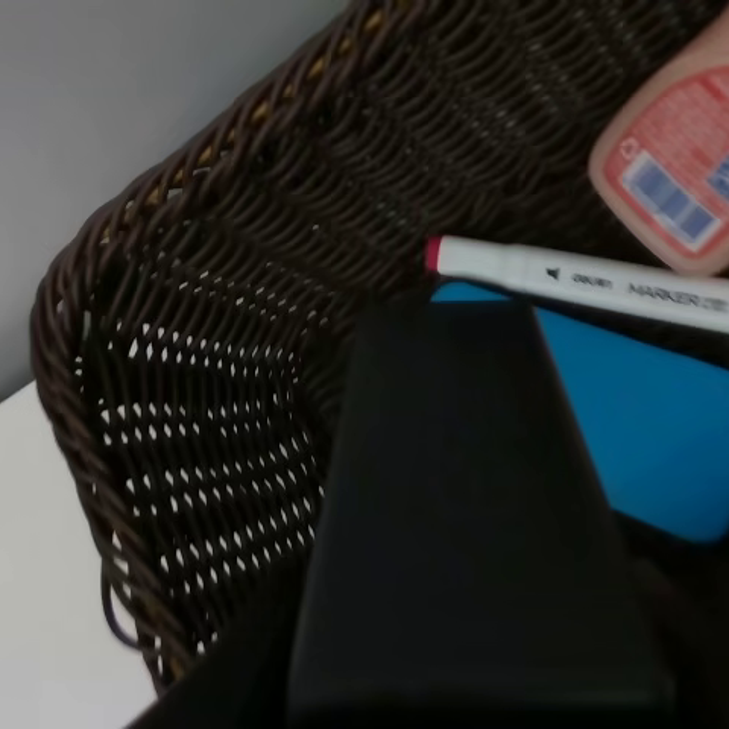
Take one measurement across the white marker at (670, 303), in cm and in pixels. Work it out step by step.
Actual size ≈ 1.5 cm
Endpoints: (667, 323), (676, 275)
Size in the image = √((676 - 667)² + (323 - 275)²) = 49 px
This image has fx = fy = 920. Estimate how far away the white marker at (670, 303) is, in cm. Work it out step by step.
Depth = focal length · actual size / size in the image = 920 · 1.5 / 49 = 28.2 cm
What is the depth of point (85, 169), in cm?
32.8
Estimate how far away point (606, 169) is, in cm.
27.4
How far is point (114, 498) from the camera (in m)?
0.267
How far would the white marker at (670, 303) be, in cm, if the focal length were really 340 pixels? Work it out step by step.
Depth = focal length · actual size / size in the image = 340 · 1.5 / 49 = 10.4 cm
